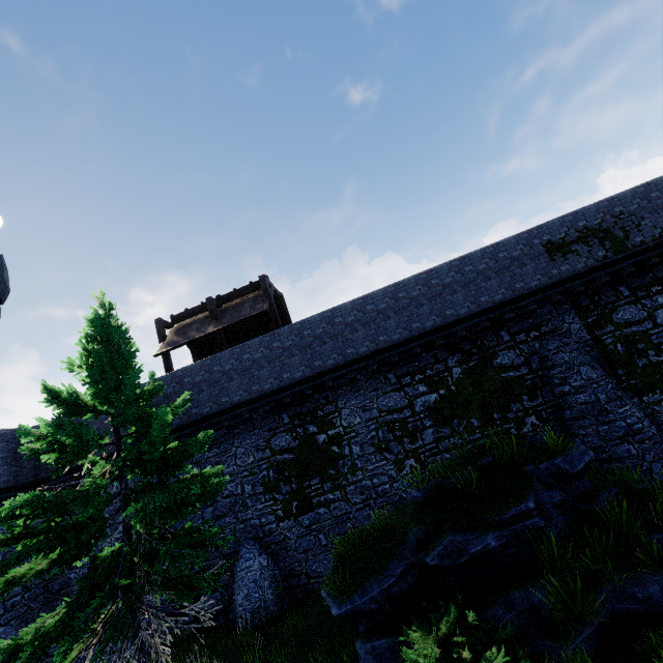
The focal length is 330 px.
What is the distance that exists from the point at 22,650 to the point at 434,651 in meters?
7.02

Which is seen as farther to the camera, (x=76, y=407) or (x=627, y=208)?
(x=627, y=208)

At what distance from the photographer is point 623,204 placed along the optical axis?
13719 millimetres

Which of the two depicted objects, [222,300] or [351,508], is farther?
[222,300]

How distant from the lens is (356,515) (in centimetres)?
1331

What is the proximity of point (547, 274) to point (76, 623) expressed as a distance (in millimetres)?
16982

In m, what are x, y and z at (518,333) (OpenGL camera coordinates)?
(7.78, -0.06, -13.79)

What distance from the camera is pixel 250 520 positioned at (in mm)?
13977

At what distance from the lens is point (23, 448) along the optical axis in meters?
7.50

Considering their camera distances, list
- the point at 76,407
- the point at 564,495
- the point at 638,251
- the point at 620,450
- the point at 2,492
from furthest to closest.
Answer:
1. the point at 2,492
2. the point at 638,251
3. the point at 620,450
4. the point at 564,495
5. the point at 76,407

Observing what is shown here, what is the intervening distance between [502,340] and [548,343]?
64.0 inches

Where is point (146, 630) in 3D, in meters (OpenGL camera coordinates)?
(-4.06, -6.56, -7.28)

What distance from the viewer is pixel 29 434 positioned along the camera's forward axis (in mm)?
6543

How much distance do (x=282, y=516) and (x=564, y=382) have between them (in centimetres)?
1233

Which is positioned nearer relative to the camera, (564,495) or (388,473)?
(564,495)

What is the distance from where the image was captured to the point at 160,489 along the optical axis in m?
7.47

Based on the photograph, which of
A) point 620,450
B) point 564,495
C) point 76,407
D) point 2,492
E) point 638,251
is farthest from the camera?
point 2,492

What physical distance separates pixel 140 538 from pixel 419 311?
11.8 meters

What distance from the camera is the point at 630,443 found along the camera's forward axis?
10.9m

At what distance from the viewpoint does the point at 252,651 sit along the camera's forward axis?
9.40m

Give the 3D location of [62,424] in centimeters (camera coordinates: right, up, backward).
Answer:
(-546, -188, -673)

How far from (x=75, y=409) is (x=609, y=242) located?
19.0 m

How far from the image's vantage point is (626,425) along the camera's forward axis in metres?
11.1
